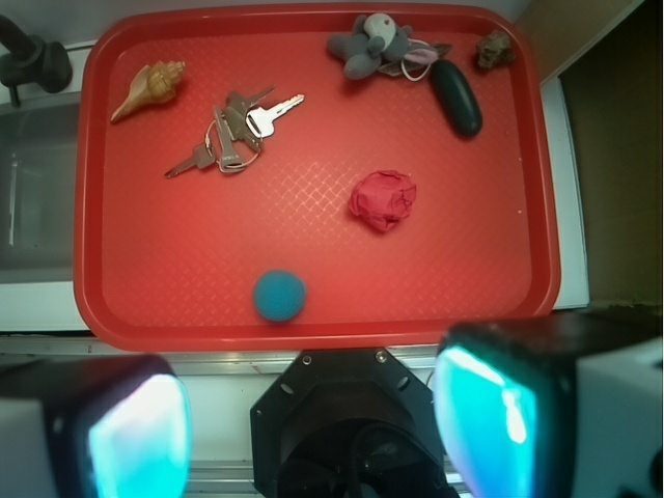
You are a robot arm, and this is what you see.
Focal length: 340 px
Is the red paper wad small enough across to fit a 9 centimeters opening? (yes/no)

yes

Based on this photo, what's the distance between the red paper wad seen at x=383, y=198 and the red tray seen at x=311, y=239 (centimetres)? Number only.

7.1

